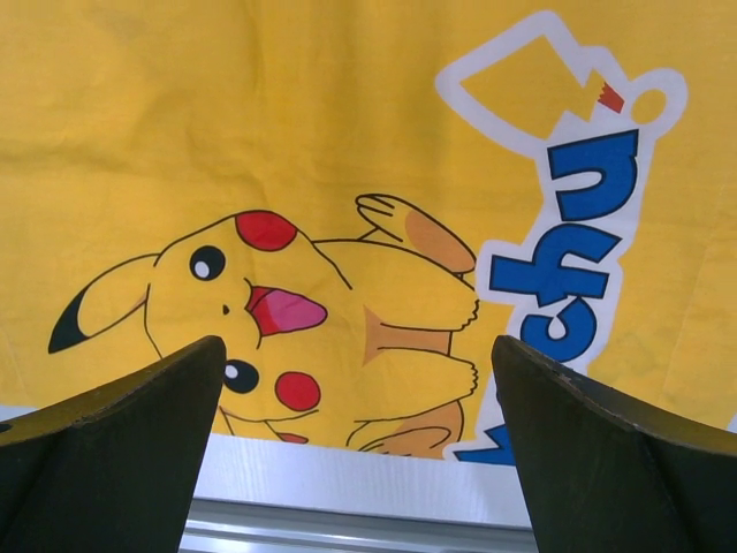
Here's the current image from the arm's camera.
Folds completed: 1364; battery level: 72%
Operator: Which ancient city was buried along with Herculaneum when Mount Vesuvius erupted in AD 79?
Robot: Pompeii
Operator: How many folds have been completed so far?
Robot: 1364 folds
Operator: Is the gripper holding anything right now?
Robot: No, its two dark fingers are apart with nothing held between them.
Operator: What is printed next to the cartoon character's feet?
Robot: Blue lettering with a white outline
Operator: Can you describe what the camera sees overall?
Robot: A yellow sheet printed with a sideways Pikachu and blue lettering in a white outline fills most of the view. Two dark gripper fingers reach in from the bottom corners. A pale edge and a grey metallic-looking strip run along the bottom.
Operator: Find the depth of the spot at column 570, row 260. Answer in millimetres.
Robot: 257 mm
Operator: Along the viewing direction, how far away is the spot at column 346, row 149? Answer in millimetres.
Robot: 248 mm
